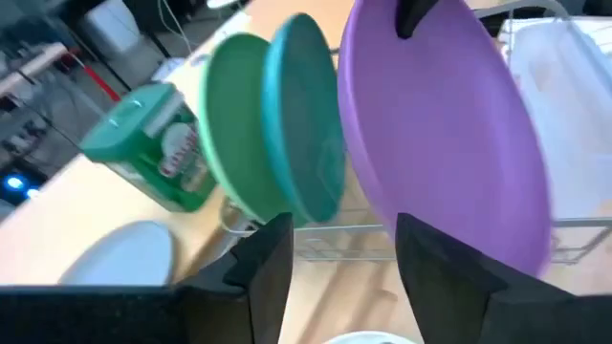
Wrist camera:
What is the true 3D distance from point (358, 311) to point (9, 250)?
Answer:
about 88.9 centimetres
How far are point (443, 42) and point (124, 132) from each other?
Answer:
about 45.8 centimetres
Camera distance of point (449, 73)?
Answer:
about 23.9 centimetres
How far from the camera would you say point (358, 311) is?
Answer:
about 36.7 centimetres
